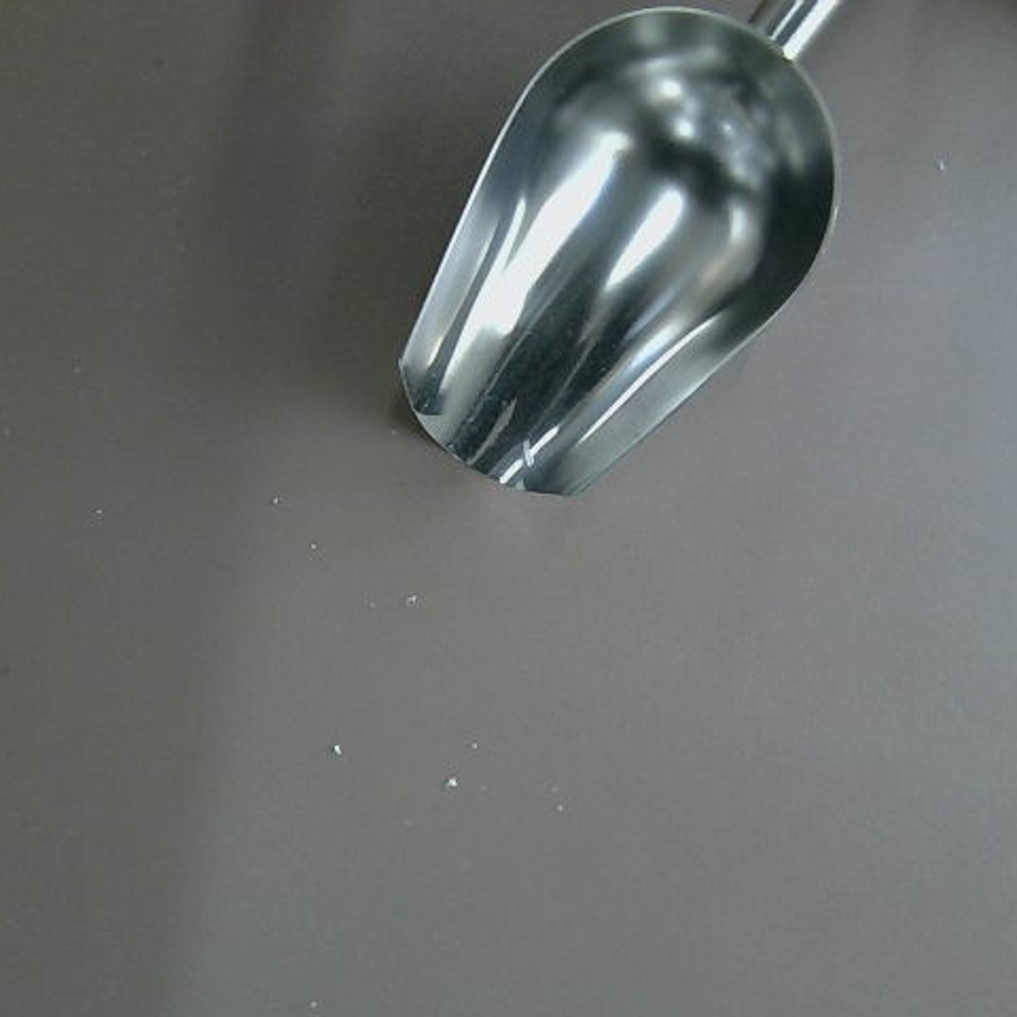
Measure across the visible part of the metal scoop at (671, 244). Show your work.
True size ≈ 9.7 cm
Endpoints: (489, 153), (786, 302)
Size in pixels = √((786 - 489)² + (302 - 153)²) = 332 px
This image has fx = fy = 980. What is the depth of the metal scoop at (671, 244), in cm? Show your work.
Depth = focal length · true size / size in pixels = 980 · 9.7 / 332 = 28.6 cm
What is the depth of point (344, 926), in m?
0.33
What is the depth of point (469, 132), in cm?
31.1
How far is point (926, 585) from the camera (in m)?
0.34
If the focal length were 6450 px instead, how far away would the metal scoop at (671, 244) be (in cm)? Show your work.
Depth = focal length · true size / size in pixels = 6450 · 9.7 / 332 = 188.4 cm
